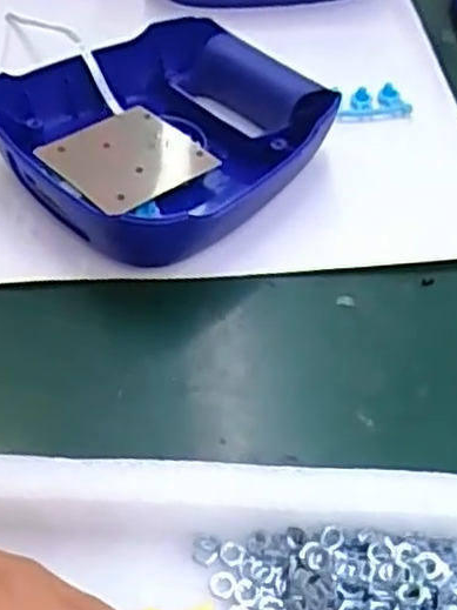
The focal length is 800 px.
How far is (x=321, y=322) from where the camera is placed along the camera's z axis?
0.420 metres

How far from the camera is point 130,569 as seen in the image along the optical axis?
0.316m

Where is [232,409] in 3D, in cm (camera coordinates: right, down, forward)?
(0.1, 5.0, 37.8)

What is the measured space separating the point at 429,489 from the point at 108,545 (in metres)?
0.127

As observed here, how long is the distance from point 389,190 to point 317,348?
169 mm

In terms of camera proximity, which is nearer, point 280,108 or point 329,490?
point 329,490

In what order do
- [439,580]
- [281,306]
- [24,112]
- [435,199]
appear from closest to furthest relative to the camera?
[439,580] → [281,306] → [24,112] → [435,199]

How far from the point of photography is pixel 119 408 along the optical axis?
38.7 centimetres

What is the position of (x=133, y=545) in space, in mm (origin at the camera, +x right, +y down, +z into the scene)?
(-38, 97, 311)

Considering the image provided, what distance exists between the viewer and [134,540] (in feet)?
1.014

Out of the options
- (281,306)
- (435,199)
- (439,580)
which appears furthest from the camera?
(435,199)

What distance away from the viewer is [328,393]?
0.387 meters

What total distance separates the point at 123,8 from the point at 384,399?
1.346 ft

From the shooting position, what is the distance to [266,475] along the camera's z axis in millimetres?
307

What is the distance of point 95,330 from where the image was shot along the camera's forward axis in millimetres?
415

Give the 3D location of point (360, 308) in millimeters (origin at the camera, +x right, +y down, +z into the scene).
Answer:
(69, 3, 433)

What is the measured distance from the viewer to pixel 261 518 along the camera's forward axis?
302 millimetres

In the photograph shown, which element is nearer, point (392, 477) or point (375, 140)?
point (392, 477)

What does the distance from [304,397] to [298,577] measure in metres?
0.107

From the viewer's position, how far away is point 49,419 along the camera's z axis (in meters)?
0.394

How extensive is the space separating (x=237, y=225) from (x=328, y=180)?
8.8 cm

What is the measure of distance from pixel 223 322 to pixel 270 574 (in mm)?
159

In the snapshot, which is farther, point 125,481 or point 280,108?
point 280,108
